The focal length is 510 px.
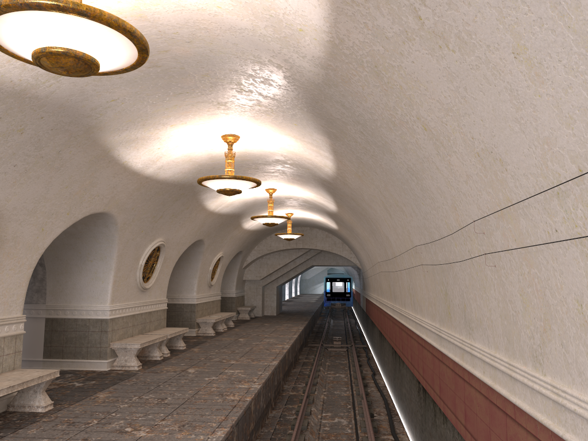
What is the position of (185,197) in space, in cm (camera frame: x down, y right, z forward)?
(-49, -233, 1095)

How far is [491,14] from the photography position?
2059 mm

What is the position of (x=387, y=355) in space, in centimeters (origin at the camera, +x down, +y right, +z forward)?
(358, 247, 1347)

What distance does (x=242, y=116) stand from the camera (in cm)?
705

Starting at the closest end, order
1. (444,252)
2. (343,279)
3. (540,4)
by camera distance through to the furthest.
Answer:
1. (540,4)
2. (444,252)
3. (343,279)

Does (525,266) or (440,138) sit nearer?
(525,266)

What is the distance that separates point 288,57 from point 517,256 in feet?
8.74

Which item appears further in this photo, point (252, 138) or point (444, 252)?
point (252, 138)

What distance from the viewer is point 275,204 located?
1539 centimetres

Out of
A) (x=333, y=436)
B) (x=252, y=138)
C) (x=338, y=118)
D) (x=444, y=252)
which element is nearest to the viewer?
(x=444, y=252)

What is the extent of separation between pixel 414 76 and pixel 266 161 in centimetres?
674

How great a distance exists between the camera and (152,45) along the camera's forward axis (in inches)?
195

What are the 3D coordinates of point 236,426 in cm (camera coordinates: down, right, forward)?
(260, -73, 641)

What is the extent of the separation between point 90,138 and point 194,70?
1.95m

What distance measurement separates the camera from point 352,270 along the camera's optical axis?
3445cm

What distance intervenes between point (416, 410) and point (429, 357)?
2278 mm

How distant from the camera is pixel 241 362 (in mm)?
10730

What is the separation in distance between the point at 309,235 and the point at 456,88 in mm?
19551

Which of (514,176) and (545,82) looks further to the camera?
(514,176)

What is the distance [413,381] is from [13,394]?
20.0 feet

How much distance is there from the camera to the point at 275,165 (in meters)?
10.0

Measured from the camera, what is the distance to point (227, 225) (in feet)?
51.5

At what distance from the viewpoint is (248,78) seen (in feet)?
18.2
